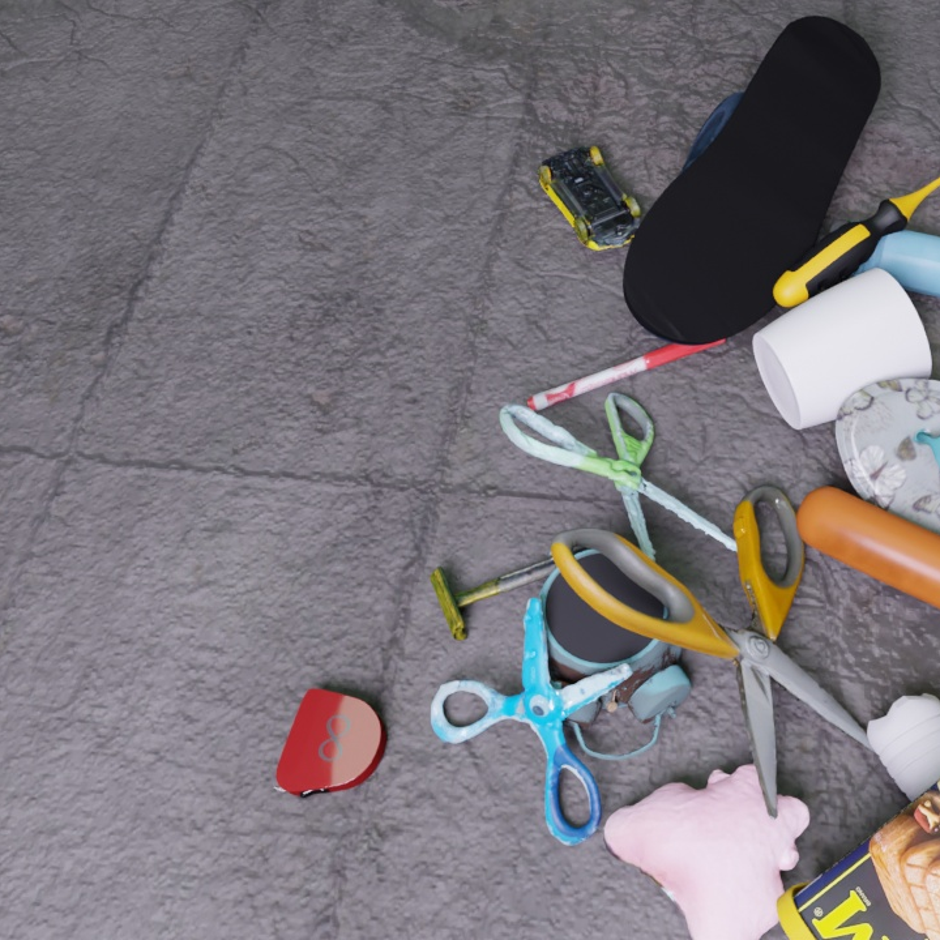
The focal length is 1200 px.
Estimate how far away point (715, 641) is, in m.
0.650
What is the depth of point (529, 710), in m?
0.645
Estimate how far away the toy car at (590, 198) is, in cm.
87.6
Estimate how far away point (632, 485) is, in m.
0.711
